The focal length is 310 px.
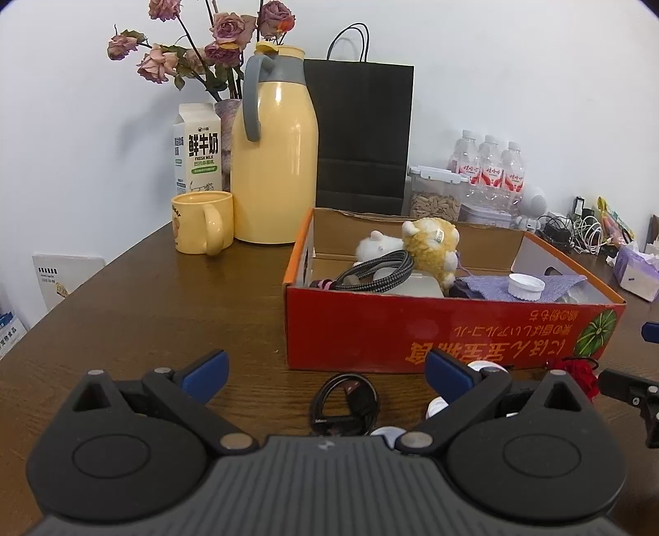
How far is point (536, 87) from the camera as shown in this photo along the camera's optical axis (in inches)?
21.04

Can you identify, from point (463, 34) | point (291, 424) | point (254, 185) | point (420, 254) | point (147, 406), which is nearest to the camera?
point (147, 406)

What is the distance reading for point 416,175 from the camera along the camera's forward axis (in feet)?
1.760

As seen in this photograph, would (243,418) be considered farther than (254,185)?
No

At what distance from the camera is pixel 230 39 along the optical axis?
368mm

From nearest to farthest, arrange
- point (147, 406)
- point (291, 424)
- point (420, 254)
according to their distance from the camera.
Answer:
point (147, 406), point (291, 424), point (420, 254)

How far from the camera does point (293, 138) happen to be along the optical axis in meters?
0.411

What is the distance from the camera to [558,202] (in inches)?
25.96

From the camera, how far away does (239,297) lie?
31.8 centimetres

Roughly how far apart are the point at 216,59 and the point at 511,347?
0.565 meters

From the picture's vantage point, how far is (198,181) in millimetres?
498

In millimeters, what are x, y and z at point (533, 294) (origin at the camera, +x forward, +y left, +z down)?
(256, -205, 18)

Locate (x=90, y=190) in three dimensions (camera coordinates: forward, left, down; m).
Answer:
(0.667, 0.680, -0.245)

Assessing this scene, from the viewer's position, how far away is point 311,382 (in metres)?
0.213

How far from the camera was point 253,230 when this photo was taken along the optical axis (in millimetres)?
451

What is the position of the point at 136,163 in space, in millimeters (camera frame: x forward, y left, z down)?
(643, 491, -290)

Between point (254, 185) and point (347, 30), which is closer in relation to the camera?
point (254, 185)

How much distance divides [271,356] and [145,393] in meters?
0.160

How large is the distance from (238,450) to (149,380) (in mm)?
44

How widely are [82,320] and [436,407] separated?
13.30 inches

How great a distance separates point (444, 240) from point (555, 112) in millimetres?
692

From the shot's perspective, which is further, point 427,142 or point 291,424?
point 427,142

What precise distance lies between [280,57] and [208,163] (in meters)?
0.230
